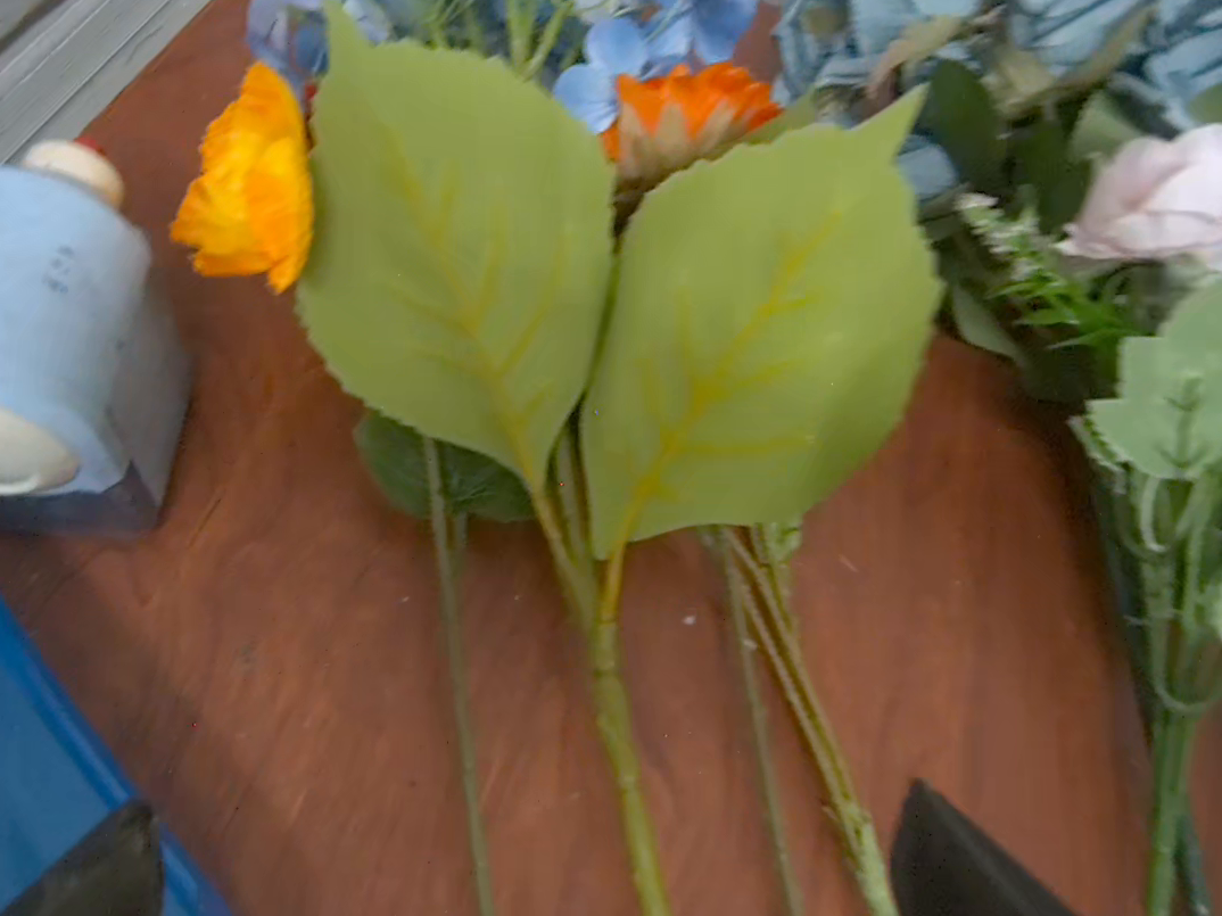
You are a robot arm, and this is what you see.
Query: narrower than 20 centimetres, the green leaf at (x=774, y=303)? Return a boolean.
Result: True
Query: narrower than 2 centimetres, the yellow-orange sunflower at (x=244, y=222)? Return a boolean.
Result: False
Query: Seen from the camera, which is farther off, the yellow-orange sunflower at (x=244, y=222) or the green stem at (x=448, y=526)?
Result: The green stem
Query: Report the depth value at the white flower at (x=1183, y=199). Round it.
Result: Approximately 22 centimetres
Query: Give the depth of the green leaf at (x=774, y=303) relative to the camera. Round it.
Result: Approximately 21 centimetres
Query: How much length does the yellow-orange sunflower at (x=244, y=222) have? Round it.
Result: Approximately 5 centimetres
